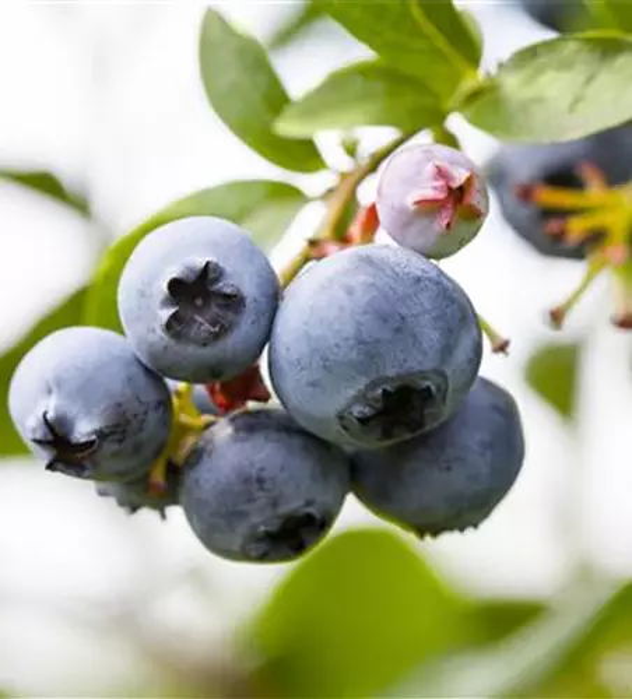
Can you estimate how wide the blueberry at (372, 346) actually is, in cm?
1.6 cm
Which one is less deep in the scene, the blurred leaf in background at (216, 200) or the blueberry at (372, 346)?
the blueberry
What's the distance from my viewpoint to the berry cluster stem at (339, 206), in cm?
20.4 cm
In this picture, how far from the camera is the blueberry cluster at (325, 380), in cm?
18.6 cm
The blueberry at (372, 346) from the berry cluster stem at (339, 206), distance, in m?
0.023 m
